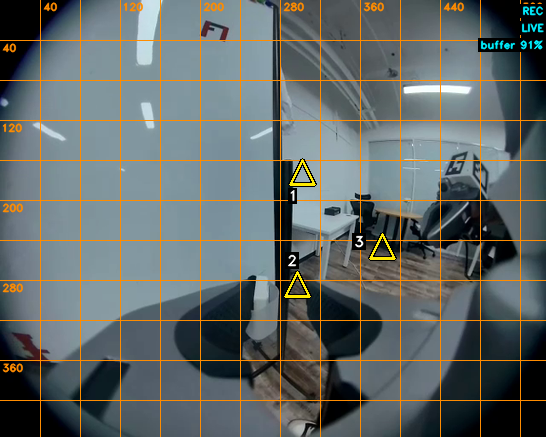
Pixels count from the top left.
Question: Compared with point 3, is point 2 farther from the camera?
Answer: nope

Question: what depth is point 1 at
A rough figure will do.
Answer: 5 ft

